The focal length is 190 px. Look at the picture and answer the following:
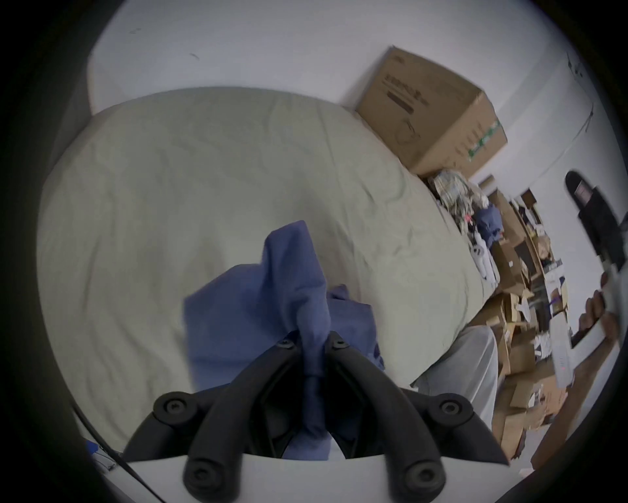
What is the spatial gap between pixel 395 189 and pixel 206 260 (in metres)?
0.545

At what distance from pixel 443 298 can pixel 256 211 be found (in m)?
0.472

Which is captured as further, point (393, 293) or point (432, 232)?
point (432, 232)

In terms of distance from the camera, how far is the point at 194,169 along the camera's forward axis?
303mm

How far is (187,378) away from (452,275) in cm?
64.2

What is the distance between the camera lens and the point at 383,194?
48.2 cm

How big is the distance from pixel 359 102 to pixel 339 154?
0.723 m

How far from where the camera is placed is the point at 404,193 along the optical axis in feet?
1.760

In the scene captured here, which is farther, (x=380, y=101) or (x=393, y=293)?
(x=380, y=101)

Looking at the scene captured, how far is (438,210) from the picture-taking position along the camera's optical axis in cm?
59.9

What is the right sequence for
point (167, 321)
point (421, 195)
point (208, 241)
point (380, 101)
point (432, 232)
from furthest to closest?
point (380, 101) > point (421, 195) > point (432, 232) > point (208, 241) > point (167, 321)

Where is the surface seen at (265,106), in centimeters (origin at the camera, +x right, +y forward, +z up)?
(-18.1, 53.0, 53.4)

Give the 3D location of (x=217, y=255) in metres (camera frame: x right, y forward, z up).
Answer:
(-0.143, 0.251, -0.005)

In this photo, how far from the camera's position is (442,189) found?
2.067 ft

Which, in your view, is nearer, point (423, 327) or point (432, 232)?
point (423, 327)

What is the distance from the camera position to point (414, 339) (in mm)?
308

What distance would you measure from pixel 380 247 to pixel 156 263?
0.410 meters

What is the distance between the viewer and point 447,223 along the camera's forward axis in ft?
1.930

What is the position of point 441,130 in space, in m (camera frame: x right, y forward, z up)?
(0.482, 0.497, 0.462)

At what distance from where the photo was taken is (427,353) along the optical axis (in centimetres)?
30.4

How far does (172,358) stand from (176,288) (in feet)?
0.308

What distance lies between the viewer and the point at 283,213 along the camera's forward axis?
32.8cm

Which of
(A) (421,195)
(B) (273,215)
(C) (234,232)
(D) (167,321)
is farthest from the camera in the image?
(A) (421,195)
